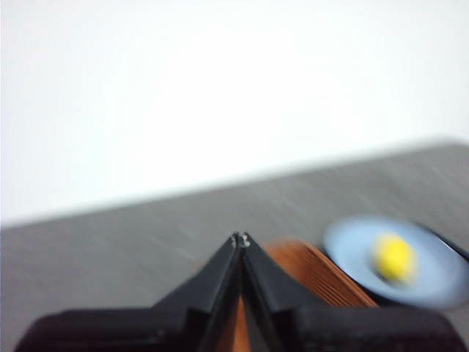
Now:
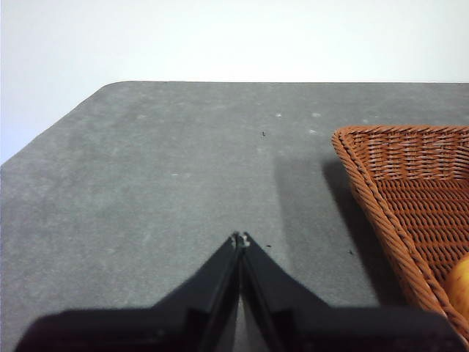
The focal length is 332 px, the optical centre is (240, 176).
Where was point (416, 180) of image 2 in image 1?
hidden
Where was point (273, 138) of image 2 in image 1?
[150, 270]
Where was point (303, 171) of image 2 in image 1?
hidden
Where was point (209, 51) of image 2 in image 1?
[77, 185]
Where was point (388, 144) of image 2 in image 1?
hidden
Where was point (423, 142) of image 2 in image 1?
hidden
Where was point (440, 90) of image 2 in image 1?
[276, 180]
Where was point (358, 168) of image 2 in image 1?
hidden
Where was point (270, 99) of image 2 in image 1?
[143, 220]
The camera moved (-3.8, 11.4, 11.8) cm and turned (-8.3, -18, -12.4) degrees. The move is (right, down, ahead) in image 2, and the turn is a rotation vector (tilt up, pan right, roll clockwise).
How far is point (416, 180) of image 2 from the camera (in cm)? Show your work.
Match in image 1: hidden, so can't triangulate
Estimated depth ≈ 38.0 cm
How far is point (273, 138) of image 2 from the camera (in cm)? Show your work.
Match in image 1: (150, 270)
Lens distortion: small
Corrected for the turn = (150, 270) rotated by (8.3, 18, 12.4) degrees = (245, 208)
Shift in y = 208 − 138 = 70 px
Pixels from centre = 208 − 176 = 32 px
Depth = (focal length × move down − pixels from centre × move ahead) / shift = (332 × 11.4 − 32 × 11.8) / 70 = (3784.8 − 377.6) / 70 = 3407.2 / 70 = 48.7 cm
